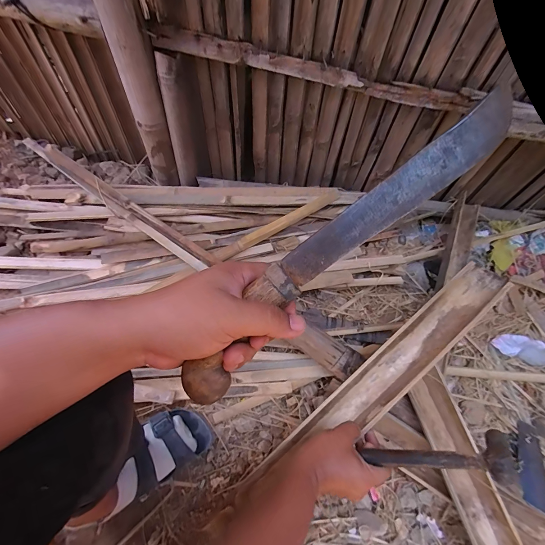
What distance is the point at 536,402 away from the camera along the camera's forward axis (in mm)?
665

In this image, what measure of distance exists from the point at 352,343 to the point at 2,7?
37.23 inches

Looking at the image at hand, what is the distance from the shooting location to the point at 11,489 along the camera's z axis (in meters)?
0.244

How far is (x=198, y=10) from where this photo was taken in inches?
21.19

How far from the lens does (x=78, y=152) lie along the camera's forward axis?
0.853 meters

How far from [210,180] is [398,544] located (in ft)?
2.880

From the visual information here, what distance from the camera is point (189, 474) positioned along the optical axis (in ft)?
1.946

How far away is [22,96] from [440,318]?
1146 millimetres

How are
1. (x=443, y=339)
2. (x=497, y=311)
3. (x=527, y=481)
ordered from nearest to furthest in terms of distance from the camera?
(x=443, y=339) → (x=527, y=481) → (x=497, y=311)

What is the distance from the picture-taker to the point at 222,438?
621 mm

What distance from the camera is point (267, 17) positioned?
54.2 cm

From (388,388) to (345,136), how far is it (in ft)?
1.861

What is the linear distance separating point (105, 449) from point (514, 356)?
83.1 centimetres

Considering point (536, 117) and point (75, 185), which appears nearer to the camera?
point (536, 117)

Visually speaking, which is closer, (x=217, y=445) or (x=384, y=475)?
(x=384, y=475)

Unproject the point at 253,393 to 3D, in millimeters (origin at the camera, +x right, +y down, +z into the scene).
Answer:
(-41, 258, 643)

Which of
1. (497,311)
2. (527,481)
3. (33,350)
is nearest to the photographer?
(33,350)

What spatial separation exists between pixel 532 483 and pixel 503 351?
10.13 inches

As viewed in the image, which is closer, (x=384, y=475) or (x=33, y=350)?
(x=33, y=350)

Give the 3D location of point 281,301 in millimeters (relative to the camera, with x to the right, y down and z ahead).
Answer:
(7, 22, 232)

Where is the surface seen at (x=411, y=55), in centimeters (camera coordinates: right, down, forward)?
(26.6, -41.6, 57.6)

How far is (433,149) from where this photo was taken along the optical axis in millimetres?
229

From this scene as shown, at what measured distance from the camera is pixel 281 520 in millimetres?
322
